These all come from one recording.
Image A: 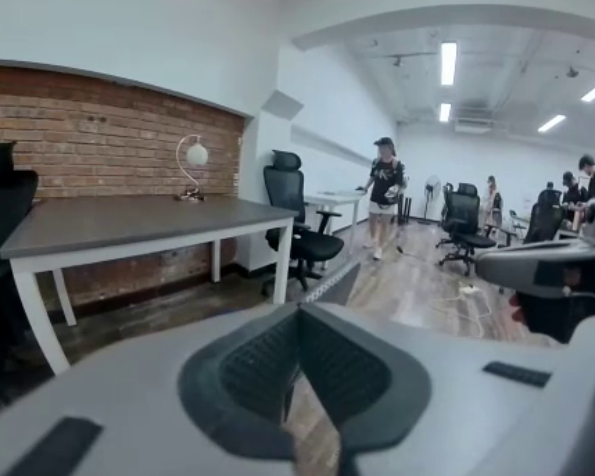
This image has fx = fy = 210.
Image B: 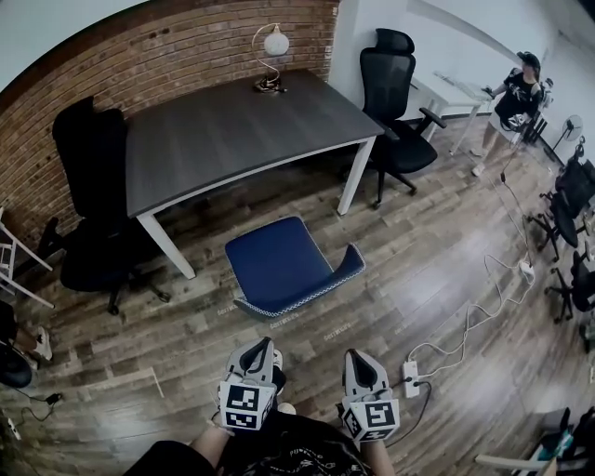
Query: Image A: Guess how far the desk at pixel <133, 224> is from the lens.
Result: 0.58 metres.
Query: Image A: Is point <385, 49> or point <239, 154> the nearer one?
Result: Point <239, 154>.
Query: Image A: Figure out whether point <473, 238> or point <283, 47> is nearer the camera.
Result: Point <283, 47>.
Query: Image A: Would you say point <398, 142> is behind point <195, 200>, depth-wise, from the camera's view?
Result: Yes.
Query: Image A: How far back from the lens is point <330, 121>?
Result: 2.29 metres.
